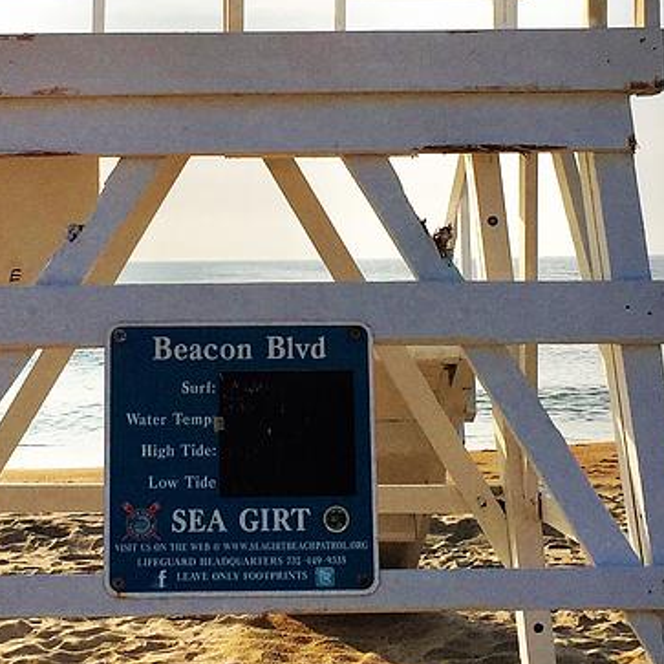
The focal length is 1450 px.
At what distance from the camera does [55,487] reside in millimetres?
5669

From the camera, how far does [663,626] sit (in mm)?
3778

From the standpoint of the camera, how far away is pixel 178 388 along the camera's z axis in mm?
3643

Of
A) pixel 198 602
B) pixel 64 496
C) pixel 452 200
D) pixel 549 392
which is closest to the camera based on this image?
pixel 198 602

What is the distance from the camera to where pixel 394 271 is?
6335cm

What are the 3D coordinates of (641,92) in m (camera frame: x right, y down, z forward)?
(0.80, -0.62, 3.77)

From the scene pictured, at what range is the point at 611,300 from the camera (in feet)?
12.3

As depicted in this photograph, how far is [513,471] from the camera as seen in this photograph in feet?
17.6

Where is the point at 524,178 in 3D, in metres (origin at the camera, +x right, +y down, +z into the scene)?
(0.73, -0.59, 5.56)

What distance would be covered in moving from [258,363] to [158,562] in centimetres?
55

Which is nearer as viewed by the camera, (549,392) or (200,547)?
(200,547)

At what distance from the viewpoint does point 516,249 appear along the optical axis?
18.5 ft

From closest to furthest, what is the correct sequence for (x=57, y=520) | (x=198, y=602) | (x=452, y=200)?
(x=198, y=602)
(x=452, y=200)
(x=57, y=520)

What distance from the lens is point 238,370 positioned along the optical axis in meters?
3.66

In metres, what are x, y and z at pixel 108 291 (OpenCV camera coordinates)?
(-0.55, -0.10, 3.57)

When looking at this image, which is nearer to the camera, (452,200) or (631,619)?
(631,619)

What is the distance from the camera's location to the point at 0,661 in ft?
23.3

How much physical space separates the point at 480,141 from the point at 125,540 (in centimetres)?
135

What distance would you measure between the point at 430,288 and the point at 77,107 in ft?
3.34

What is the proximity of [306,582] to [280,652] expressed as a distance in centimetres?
358

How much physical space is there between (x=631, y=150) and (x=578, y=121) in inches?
6.5

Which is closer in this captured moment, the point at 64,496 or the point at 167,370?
the point at 167,370

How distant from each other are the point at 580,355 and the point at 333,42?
33.4m
